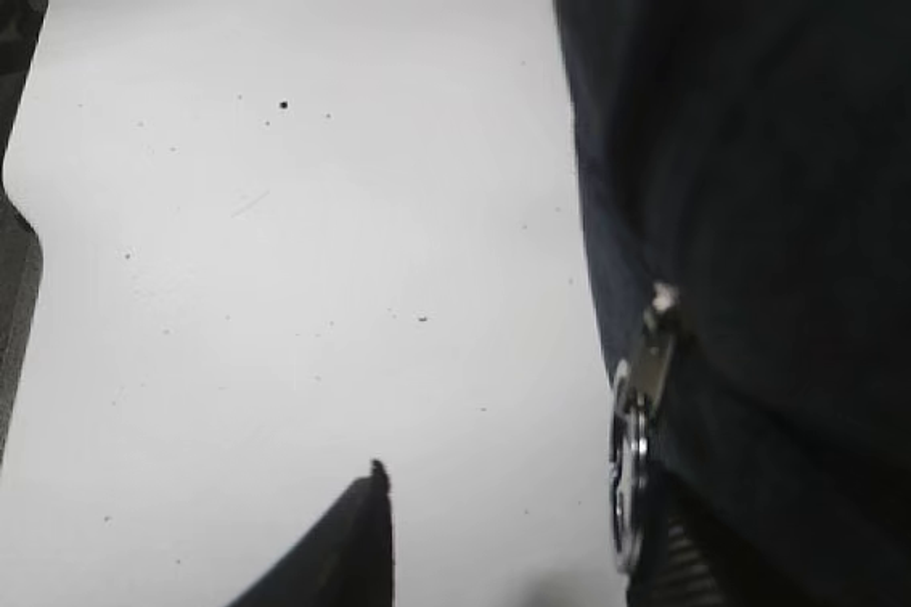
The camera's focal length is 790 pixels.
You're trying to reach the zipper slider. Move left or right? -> right
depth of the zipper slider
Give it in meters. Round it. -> 0.11 meters
